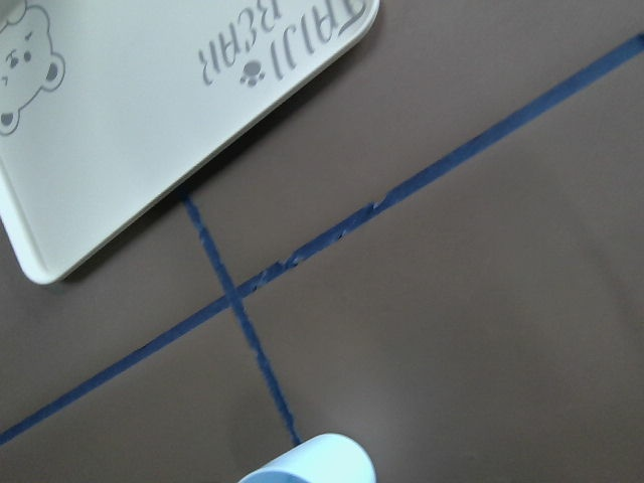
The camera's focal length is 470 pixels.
Determine whether the spot at pixel <572, 250> is positioned farther from the camera than the spot at pixel <279, 15>. No.
Roughly how much farther back than the spot at pixel <308, 209> is the spot at pixel <32, 313>? [centimetres] Roughly is fine. 10cm.
Depth-wise, the spot at pixel <71, 340> or the spot at pixel <384, 156>: which comes first? The spot at pixel <384, 156>.
Can you tell if the spot at pixel <260, 350> is more than 20cm away from the camera? Yes.
